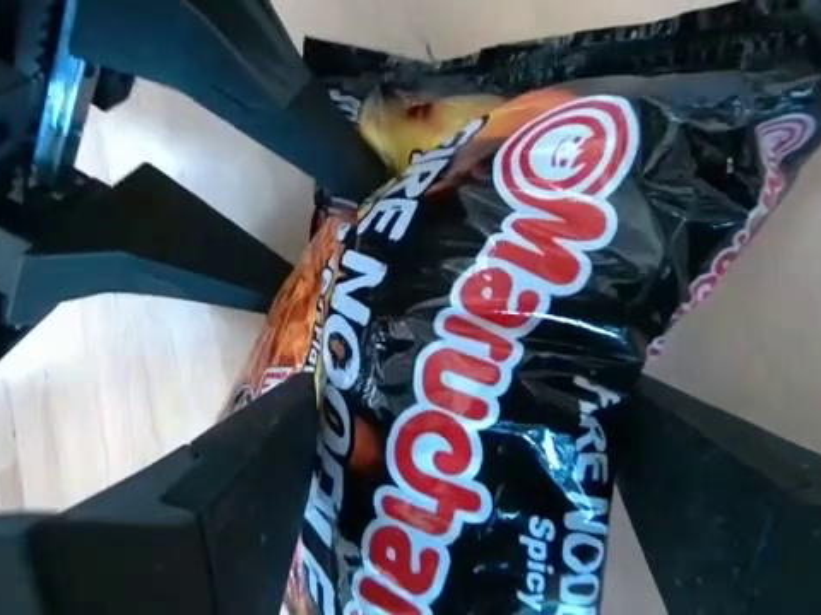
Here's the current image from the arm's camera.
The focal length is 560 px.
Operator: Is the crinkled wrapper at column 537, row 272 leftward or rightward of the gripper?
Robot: Right
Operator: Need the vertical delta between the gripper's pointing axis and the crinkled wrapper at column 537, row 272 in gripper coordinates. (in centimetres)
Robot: 3 cm up
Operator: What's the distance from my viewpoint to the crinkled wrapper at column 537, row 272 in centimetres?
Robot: Around 8 cm
